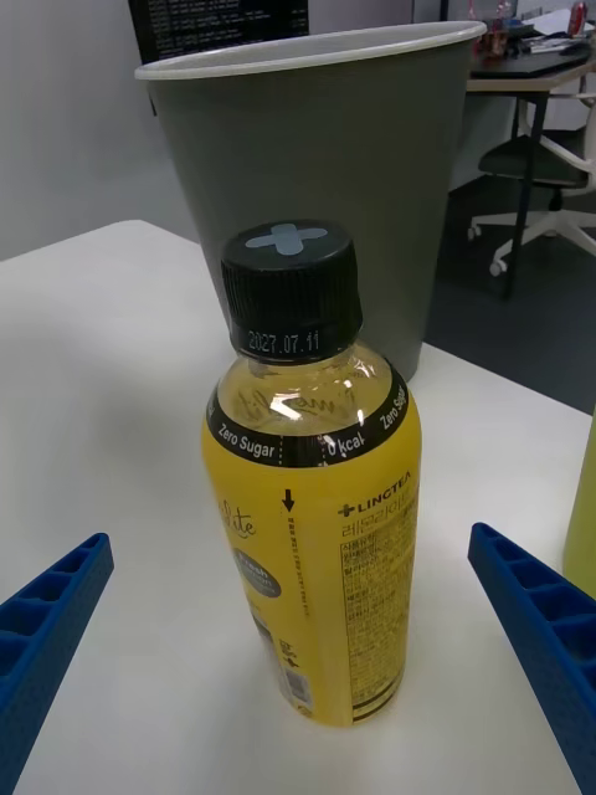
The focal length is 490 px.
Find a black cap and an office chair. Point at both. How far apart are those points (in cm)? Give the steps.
Black cap: pixel (293, 286), depth ≈ 9.9 cm
Office chair: pixel (548, 160), depth ≈ 177.9 cm
Difference in the image plane ≈ 127.9 cm
Depth difference = 177.9 - 9.9 = 168.0 cm
Total distance = sqrt(difference in the image plane^2 + depth difference^2) = sqrt(127.9^2 + 168.0^2) = 211.1 cm
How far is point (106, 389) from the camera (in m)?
0.439
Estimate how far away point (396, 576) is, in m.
0.151
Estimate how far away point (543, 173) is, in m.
1.765
